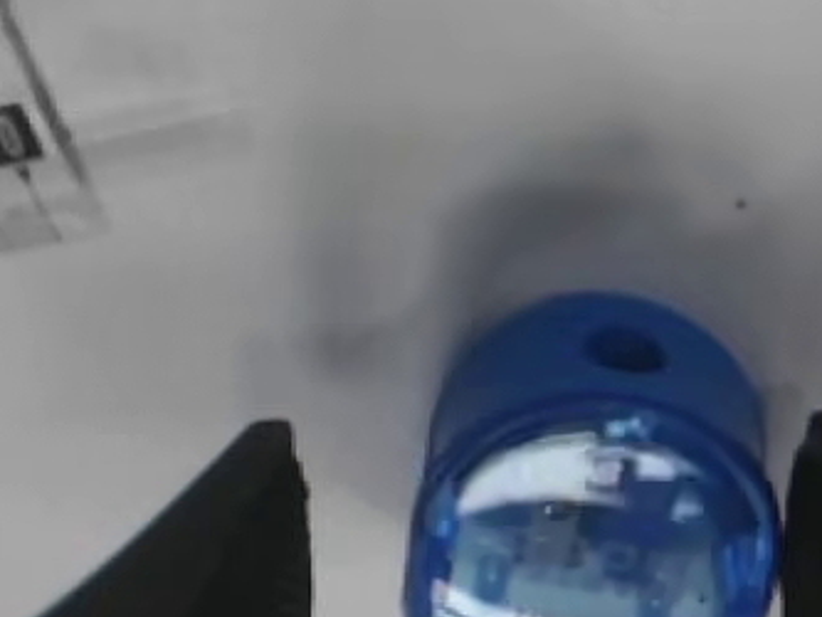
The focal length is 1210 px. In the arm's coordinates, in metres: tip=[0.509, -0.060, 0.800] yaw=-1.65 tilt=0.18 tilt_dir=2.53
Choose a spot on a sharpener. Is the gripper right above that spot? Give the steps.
Sharpener: pixel (596, 499)
Going straight down, the gripper lands at: (539, 455)
Gap right in the image ≈ 0.006 m
Gap up in the image ≈ 0.001 m
Image right, in the arm's axes = (cos(yaw), sin(yaw)) = (cos(-1.65), sin(-1.65)) = (-0.079, -0.997)
Image up, in the arm's axes = (-sin(yaw), cos(yaw)) = (0.997, -0.079)
Move = gap right · image right + gap up · image up = 0.006 · (-0.079, -0.997) + 0.001 · (0.997, -0.079) = (0.001, -0.006) m
Target = tip + move = (0.509, -0.060) + (0.001, -0.006) = (0.510, -0.066) m
Distance to move = √(0.001² + (-0.006)²) = 0.006 m
Lined up (within 0.02 m)? 0.006 < 0.02, so yes
